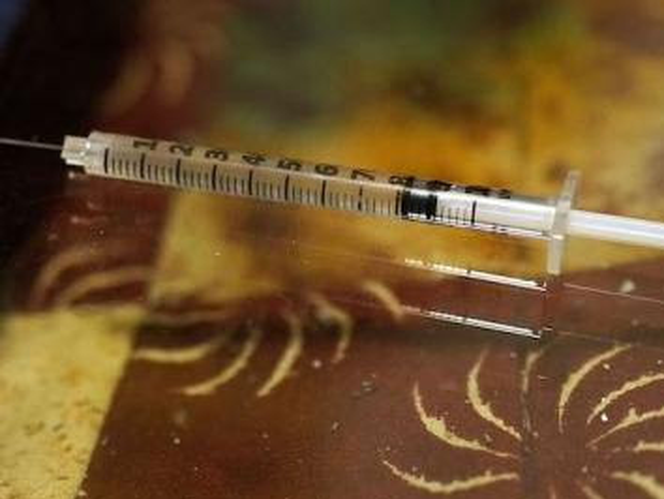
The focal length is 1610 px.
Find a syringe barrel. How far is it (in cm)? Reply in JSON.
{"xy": [310, 184], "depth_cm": 24.1}
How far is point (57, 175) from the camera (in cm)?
25.4
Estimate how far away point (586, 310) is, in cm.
23.6
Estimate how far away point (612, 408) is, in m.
0.225
